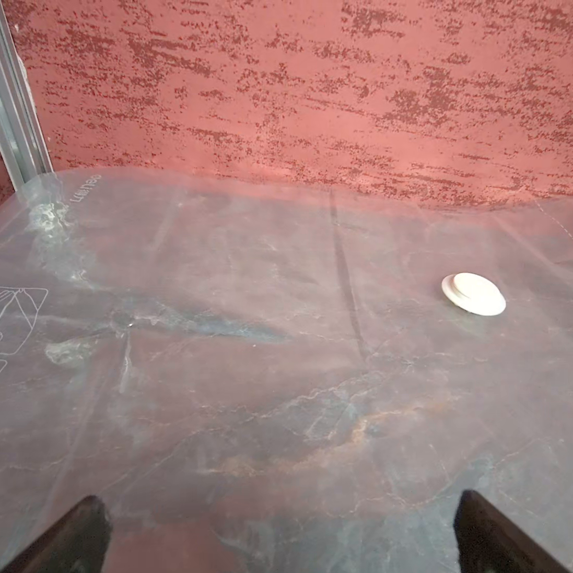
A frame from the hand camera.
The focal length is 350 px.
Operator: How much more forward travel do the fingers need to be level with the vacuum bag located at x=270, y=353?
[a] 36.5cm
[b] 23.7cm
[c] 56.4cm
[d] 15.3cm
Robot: [d] 15.3cm
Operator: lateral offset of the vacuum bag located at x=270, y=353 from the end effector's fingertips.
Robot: 0.8cm to the left
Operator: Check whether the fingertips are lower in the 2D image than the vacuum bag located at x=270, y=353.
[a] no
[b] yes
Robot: [b] yes
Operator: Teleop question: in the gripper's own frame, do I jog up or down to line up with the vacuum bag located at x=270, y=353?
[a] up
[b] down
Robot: [b] down
